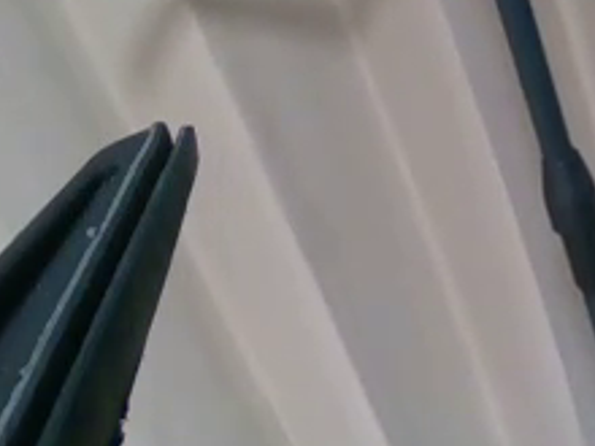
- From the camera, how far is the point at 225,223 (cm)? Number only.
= 79.2
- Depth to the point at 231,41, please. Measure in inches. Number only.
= 27.1
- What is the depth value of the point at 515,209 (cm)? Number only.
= 72.7
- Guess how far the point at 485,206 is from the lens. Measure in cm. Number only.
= 74.5
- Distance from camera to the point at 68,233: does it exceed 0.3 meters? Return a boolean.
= False
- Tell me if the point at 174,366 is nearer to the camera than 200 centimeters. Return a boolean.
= True
